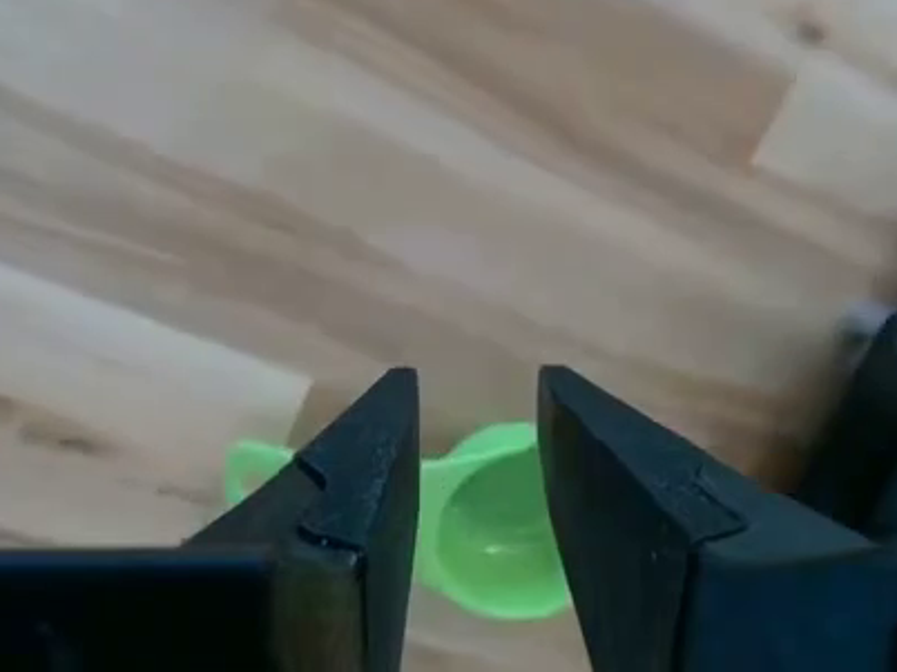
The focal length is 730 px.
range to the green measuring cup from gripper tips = 16.3 centimeters
